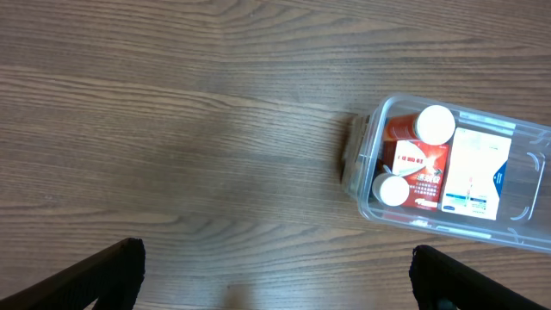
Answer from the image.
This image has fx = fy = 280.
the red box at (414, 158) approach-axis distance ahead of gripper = 24.0 centimetres
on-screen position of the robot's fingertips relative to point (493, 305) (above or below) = above
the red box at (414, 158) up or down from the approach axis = down
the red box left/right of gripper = right
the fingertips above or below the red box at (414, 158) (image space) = below
